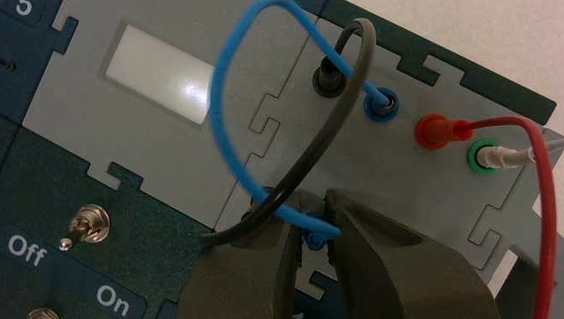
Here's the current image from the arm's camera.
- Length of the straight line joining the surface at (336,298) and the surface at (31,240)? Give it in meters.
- 0.141 metres
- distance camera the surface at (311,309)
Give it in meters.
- 0.160 metres
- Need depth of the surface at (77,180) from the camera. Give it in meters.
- 0.168 metres
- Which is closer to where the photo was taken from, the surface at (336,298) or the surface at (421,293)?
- the surface at (421,293)
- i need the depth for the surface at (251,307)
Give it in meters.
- 0.071 metres
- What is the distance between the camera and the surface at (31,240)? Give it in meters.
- 0.174 metres
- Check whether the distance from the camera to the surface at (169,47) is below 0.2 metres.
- yep
